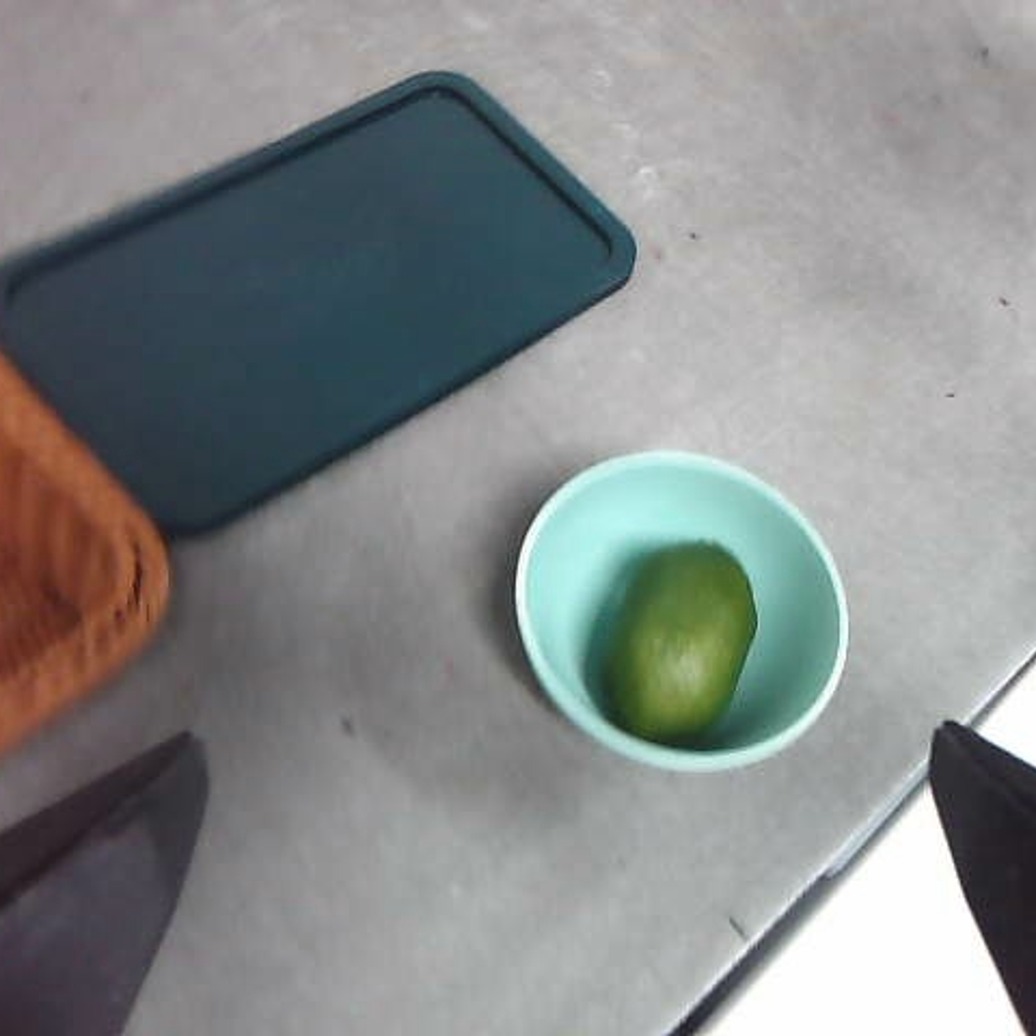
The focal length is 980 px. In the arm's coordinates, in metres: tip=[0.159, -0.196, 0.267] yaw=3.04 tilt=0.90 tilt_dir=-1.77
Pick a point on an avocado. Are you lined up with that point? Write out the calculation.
Avocado: pixel (678, 639)
Spot straight below the gripper: (493, 979)
Error right in the image ≈ 0.061 m
Error up in the image ≈ 0.105 m
Image right, in the arm's axes = (cos(yaw), sin(yaw)) = (cos(3.04), sin(3.04)) = (-0.995, 0.101)
Image up, in the arm's axes = (-sin(yaw), cos(yaw)) = (-0.101, -0.995)
Move = error right × image right + error up × image up = 0.061 × (-0.995, 0.101) + 0.105 × (-0.101, -0.995) = (-0.071, -0.098) m
New position = tip + move = (0.159, -0.196) + (-0.071, -0.098) = (0.088, -0.294) m
Length of the move = √((-0.071)² + (-0.098)²) = 0.121 m
Lined up (within 0.02 m)? 0.121 ≥ 0.02, so no
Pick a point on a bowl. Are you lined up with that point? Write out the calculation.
Bowl: pixel (570, 549)
Spot straight below the gripper: (493, 979)
Error right in the image ≈ 0.024 m
Error up in the image ≈ 0.150 m
Image right, in the arm's axes = (cos(yaw), sin(yaw)) = (cos(3.04), sin(3.04)) = (-0.995, 0.101)
Image up, in the arm's axes = (-sin(yaw), cos(yaw)) = (-0.101, -0.995)
Move = error right × image right + error up × image up = 0.024 × (-0.995, 0.101) + 0.150 × (-0.101, -0.995) = (-0.039, -0.147) m
New position = tip + move = (0.159, -0.196) + (-0.039, -0.147) = (0.120, -0.343) m
Length of the move = √((-0.039)² + (-0.147)²) = 0.152 m
Lined up (within 0.02 m)? 0.152 ≥ 0.02, so no
